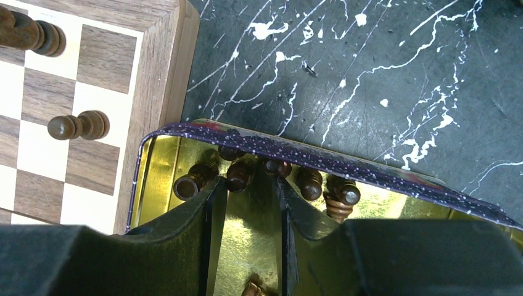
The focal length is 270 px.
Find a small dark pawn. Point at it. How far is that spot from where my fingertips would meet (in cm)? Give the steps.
Where the fingertips would meet: at (247, 182), depth ≈ 14.9 cm
Small dark pawn: at (277, 168), depth ≈ 13.8 cm
Forward = object depth - fingertip depth = 13.8 - 14.9 = -1.1 cm
Right of the fingertips ≈ 1.6 cm
Down from the fingertips ≈ -0.9 cm
Total distance = √(forward² + right² + down²) = √((-1.1)² + 1.6² + (-0.9)²) = 2.1 cm
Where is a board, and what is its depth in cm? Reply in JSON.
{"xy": [66, 178], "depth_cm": 15.5}
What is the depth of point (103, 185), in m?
0.153
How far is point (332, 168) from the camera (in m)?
0.114
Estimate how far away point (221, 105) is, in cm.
16.5
